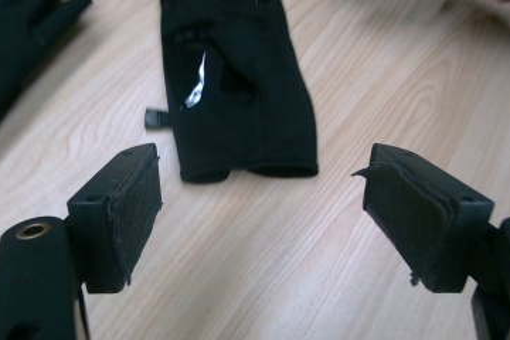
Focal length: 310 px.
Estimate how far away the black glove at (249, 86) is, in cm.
20.8
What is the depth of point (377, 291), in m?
0.174
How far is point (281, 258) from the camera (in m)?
0.173
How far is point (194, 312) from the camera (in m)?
0.156
